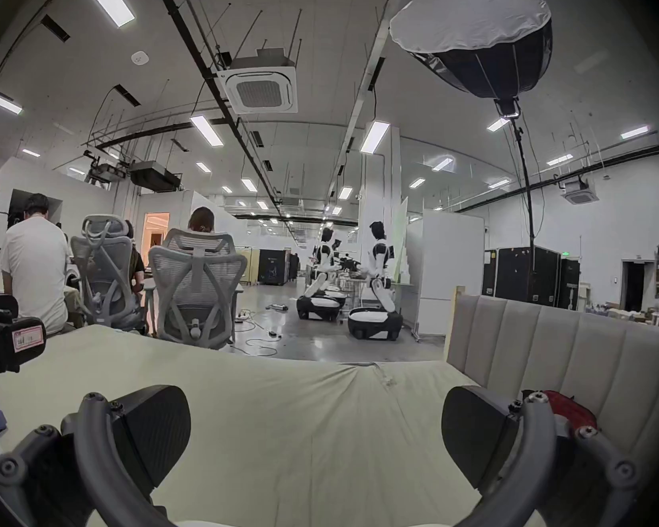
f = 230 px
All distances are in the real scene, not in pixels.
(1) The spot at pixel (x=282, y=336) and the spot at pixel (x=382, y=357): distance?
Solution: Best guess: 1.22 m.
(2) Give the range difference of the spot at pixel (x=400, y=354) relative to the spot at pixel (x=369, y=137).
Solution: I'd say -1.57 m.
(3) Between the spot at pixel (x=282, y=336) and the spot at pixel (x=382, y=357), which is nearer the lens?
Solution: The spot at pixel (x=382, y=357) is closer to the camera.
